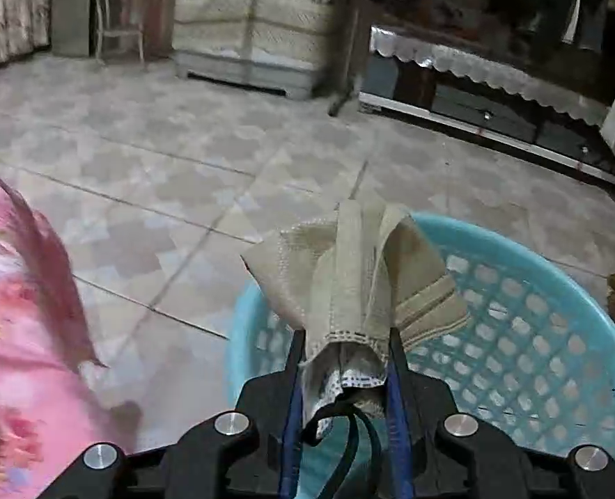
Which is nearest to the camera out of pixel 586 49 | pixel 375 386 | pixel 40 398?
pixel 375 386

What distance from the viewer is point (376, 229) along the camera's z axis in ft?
0.46

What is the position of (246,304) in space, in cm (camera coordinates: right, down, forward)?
(-3.0, 2.7, 21.2)

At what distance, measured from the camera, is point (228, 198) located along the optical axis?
120.2 centimetres

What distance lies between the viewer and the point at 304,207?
121.5 cm

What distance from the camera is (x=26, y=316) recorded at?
0.22m

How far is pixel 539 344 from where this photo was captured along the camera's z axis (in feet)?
0.94

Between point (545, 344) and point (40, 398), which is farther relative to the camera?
point (545, 344)

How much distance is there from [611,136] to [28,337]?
77.49 inches

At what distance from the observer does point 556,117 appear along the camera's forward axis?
1.67 metres

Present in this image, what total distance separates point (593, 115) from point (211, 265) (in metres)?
1.74

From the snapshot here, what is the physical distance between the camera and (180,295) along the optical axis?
893 mm

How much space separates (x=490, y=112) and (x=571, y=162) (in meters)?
0.47

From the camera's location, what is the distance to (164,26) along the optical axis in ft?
7.10

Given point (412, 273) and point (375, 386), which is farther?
point (412, 273)

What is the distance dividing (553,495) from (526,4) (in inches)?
72.06

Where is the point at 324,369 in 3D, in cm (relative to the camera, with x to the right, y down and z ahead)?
(0.4, 3.2, 11.0)

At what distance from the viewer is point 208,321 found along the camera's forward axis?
2.787 ft

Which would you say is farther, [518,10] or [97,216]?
[518,10]

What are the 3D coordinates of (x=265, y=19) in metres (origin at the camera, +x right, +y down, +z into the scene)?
(-0.201, -1.008, 1.703)

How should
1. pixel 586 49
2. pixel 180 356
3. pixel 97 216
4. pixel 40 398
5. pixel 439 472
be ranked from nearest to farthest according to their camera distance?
pixel 439 472, pixel 40 398, pixel 180 356, pixel 97 216, pixel 586 49

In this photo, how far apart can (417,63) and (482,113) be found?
37.2 centimetres

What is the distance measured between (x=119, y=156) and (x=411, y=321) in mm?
1387
